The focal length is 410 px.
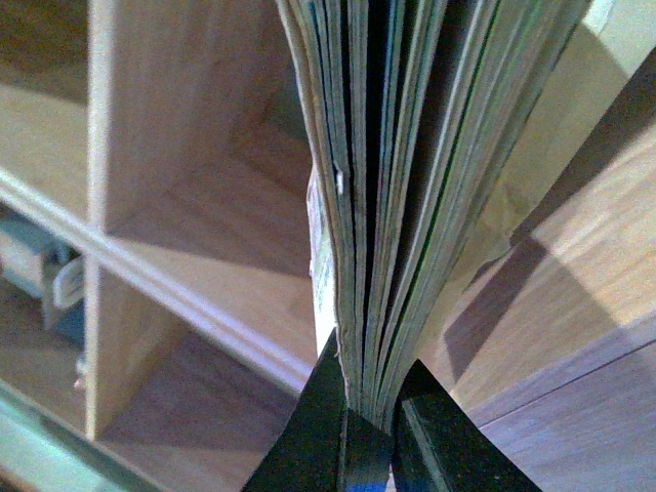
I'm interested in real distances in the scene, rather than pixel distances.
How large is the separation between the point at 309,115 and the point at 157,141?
318 mm

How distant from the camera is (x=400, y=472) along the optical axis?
0.079 m

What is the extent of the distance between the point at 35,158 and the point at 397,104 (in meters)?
0.420

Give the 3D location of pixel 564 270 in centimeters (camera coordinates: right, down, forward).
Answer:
(17.1, 1.4, 29.2)

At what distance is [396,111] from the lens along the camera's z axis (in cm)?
6.2

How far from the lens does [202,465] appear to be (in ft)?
2.582

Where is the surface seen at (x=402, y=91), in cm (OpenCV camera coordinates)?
(1.1, -2.4, 6.1)

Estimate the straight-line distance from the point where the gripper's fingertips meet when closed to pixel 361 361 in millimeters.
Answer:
26

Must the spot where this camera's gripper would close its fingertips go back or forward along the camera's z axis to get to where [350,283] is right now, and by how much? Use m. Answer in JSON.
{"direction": "back", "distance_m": 0.030}

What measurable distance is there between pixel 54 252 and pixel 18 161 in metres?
0.227

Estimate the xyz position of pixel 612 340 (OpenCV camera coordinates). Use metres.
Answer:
(0.154, 0.049, 0.219)

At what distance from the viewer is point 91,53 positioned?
25.0cm

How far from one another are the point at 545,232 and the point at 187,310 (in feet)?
1.040

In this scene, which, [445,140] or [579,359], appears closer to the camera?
[445,140]

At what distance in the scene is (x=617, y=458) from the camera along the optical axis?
0.884 feet

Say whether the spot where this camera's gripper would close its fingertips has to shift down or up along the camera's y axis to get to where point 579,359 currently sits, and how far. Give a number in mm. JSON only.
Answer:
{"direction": "down", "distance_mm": 41}

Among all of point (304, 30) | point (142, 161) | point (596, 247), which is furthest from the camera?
point (142, 161)

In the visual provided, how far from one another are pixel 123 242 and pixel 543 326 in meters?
0.339

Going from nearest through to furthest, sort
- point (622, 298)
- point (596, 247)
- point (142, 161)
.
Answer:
1. point (622, 298)
2. point (596, 247)
3. point (142, 161)

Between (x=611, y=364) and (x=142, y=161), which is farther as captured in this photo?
(x=142, y=161)

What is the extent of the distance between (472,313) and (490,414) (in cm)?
11.7

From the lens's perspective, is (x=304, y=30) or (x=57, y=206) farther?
(x=57, y=206)

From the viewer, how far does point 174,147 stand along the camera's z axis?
37.0 cm

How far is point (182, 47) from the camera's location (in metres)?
0.297

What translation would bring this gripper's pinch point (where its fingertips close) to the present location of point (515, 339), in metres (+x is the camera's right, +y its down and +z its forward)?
(0.129, 0.043, 0.197)

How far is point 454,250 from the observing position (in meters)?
0.069

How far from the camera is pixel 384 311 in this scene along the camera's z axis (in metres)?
0.071
